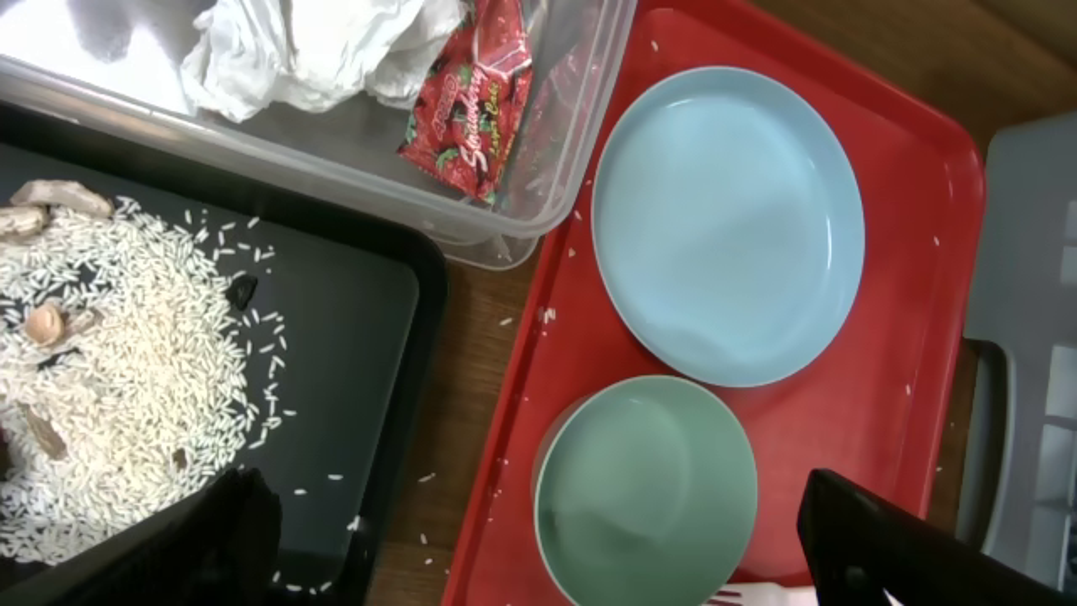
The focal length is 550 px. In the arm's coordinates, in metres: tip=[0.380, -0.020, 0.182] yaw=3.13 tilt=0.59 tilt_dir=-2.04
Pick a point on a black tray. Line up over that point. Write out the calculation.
Black tray: pixel (357, 285)
Spot straight below the gripper: (430, 395)
Gap right in the picture ≈ -0.038 m
Gap up in the picture ≈ 0.055 m
Picture right, in the arm's axes = (cos(yaw), sin(yaw)) = (cos(3.13), sin(3.13)) = (-1.000, 0.012)
Picture up, in the arm's axes = (-sin(yaw), cos(yaw)) = (-0.012, -1.000)
Move = gap right × picture right + gap up × picture up = -0.038 × (-1.000, 0.012) + 0.055 × (-0.012, -1.000) = (0.037, -0.055) m
Target = tip + move = (0.380, -0.020) + (0.037, -0.055) = (0.417, -0.075) m
Distance to move = √(0.037² + (-0.055)²) = 0.066 m
Lined up already (within 0.02 m)? 0.066 ≥ 0.02, so no
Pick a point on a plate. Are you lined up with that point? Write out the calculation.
Plate: pixel (727, 226)
Spot straight below the gripper: (430, 395)
Gap right in the picture ≈ 0.175 m
Gap up in the picture ≈ 0.099 m
Picture right, in the arm's axes = (cos(yaw), sin(yaw)) = (cos(3.13), sin(3.13)) = (-1.000, 0.012)
Picture up, in the arm's axes = (-sin(yaw), cos(yaw)) = (-0.012, -1.000)
Move = gap right × picture right + gap up × picture up = 0.175 × (-1.000, 0.012) + 0.099 × (-0.012, -1.000) = (-0.176, -0.097) m
Target = tip + move = (0.380, -0.020) + (-0.176, -0.097) = (0.204, -0.117) m
Distance to move = √((-0.176)² + (-0.097)²) = 0.201 m
Lined up (within 0.02 m)? 0.201 ≥ 0.02, so no
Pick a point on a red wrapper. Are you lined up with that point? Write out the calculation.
Red wrapper: pixel (473, 95)
Spot straight below the gripper: (430, 395)
Gap right in the picture ≈ 0.015 m
Gap up in the picture ≈ 0.150 m
Picture right, in the arm's axes = (cos(yaw), sin(yaw)) = (cos(3.13), sin(3.13)) = (-1.000, 0.012)
Picture up, in the arm's axes = (-sin(yaw), cos(yaw)) = (-0.012, -1.000)
Move = gap right × picture right + gap up × picture up = 0.015 × (-1.000, 0.012) + 0.150 × (-0.012, -1.000) = (-0.017, -0.150) m
Target = tip + move = (0.380, -0.020) + (-0.017, -0.150) = (0.363, -0.170) m
Distance to move = √((-0.017)² + (-0.150)²) = 0.151 m
Lined up (within 0.02 m)? 0.151 ≥ 0.02, so no
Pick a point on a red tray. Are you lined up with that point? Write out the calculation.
Red tray: pixel (850, 418)
Spot straight below the gripper: (430, 395)
Gap right in the picture ≈ 0.271 m
Gap up in the picture ≈ -0.020 m
Picture right, in the arm's axes = (cos(yaw), sin(yaw)) = (cos(3.13), sin(3.13)) = (-1.000, 0.012)
Picture up, in the arm's axes = (-sin(yaw), cos(yaw)) = (-0.012, -1.000)
Move = gap right × picture right + gap up × picture up = 0.271 × (-1.000, 0.012) + (-0.020) × (-0.012, -1.000) = (-0.271, 0.023) m
Target = tip + move = (0.380, -0.020) + (-0.271, 0.023) = (0.109, 0.003) m
Distance to move = √((-0.271)² + 0.023²) = 0.272 m
Lined up (within 0.02 m)? 0.272 ≥ 0.02, so no
